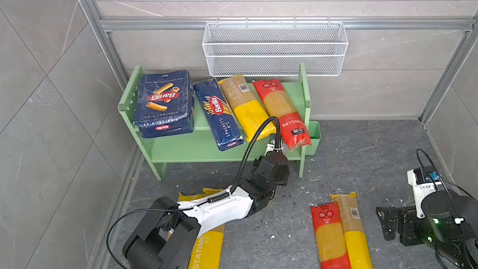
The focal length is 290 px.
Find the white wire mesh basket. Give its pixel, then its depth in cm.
(226, 54), 95.2 cm
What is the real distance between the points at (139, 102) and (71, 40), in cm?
26.8
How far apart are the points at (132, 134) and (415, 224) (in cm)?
74.5
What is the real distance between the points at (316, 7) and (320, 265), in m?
0.77
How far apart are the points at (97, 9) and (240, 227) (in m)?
0.80
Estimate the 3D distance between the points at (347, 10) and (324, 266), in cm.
77.3
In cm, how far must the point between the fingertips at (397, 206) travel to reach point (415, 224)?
10.4
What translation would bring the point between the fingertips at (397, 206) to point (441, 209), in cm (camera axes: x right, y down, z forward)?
-2.6, -4.1, -21.4
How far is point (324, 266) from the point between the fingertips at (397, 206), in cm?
31.0
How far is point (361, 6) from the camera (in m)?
0.90
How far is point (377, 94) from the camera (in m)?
1.18
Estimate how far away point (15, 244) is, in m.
0.65
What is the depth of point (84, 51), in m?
0.88
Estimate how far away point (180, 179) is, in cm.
105.4
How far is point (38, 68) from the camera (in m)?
0.72
